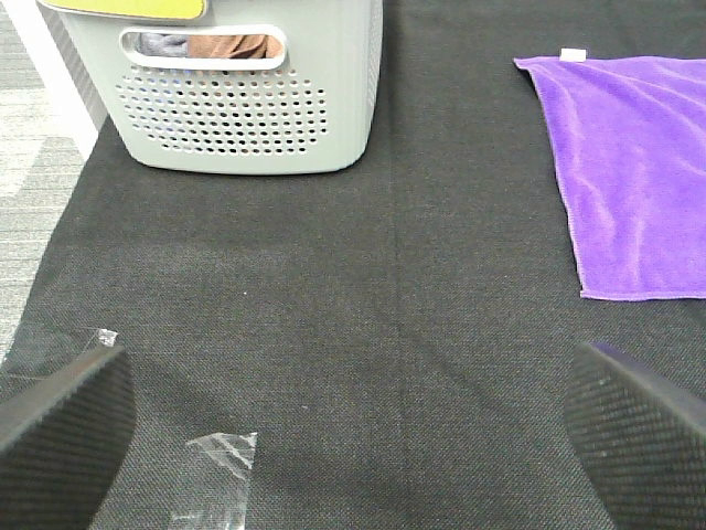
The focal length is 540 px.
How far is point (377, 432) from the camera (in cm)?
35.6
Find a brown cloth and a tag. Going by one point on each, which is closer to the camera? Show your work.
Brown cloth: pixel (204, 46), depth ≈ 39.2 cm
Tag: pixel (569, 54), depth ≈ 62.0 cm
Comparison: 39.2 < 62.0
Answer: brown cloth
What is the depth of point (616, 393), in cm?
10.2
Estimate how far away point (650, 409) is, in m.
0.093
